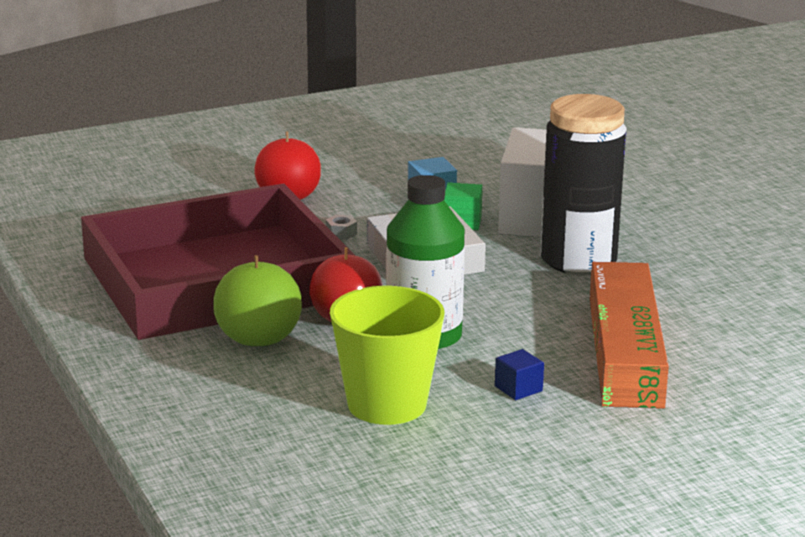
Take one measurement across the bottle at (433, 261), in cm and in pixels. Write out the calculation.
True size ≈ 6.2 cm
Endpoints: (386, 261), (464, 261)
Size in pixels = 464 - 386 = 78 px
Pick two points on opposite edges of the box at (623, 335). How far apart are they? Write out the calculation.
True size ≈ 5.2 cm
Endpoints: (595, 339), (660, 331)
Size in pixels = √((660 - 595)² + (339 - 331)²) = 65 px
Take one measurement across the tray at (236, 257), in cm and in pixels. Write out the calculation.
True size ≈ 21.1 cm
Endpoints: (98, 280), (339, 240)
Size in pixels = √((339 - 98)² + (280 - 240)²) = 244 px
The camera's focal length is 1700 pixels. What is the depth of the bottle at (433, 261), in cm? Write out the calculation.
Distance = focal length · true size / size in pixels = 1700 · 6.2 / 78 = 135.1 cm
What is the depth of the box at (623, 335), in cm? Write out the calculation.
Distance = focal length · true size / size in pixels = 1700 · 5.2 / 65 = 136.0 cm
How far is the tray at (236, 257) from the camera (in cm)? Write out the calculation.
Distance = focal length · true size / size in pixels = 1700 · 21.1 / 244 = 147.0 cm
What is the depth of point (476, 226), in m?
1.589
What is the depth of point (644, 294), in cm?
138.9
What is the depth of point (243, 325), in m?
1.348
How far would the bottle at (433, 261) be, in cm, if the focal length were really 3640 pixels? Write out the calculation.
Distance = focal length · true size / size in pixels = 3640 · 6.2 / 78 = 289.3 cm
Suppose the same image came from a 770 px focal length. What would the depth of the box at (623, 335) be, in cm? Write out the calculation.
Distance = focal length · true size / size in pixels = 770 · 5.2 / 65 = 61.6 cm
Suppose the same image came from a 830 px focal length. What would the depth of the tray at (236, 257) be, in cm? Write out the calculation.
Distance = focal length · true size / size in pixels = 830 · 21.1 / 244 = 71.8 cm
